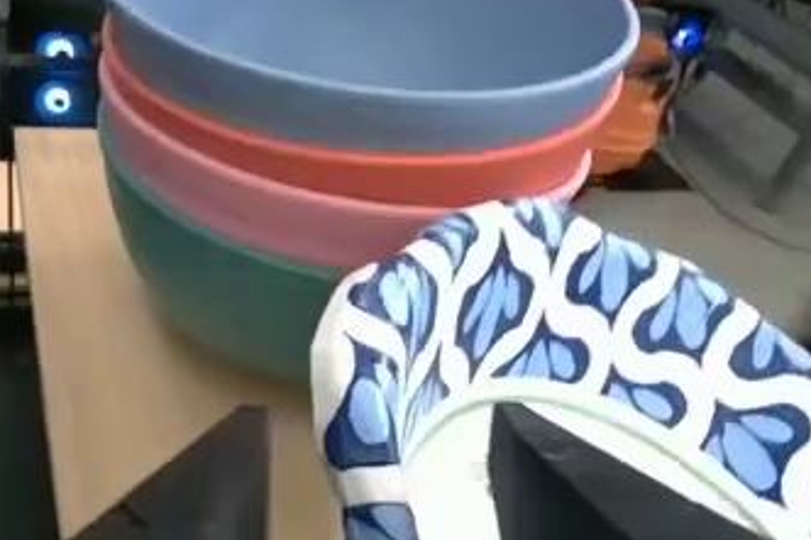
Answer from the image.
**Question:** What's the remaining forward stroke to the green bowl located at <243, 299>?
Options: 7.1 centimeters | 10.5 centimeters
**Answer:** 10.5 centimeters

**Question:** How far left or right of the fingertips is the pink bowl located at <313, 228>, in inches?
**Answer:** left by 0.5 inches

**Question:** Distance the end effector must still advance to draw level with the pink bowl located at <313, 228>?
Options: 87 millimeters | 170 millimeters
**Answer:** 87 millimeters

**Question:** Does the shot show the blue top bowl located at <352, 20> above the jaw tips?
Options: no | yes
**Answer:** yes

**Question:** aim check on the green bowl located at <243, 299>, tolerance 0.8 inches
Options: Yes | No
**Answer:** No

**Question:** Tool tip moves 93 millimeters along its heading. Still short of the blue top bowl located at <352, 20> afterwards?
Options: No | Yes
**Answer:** Yes

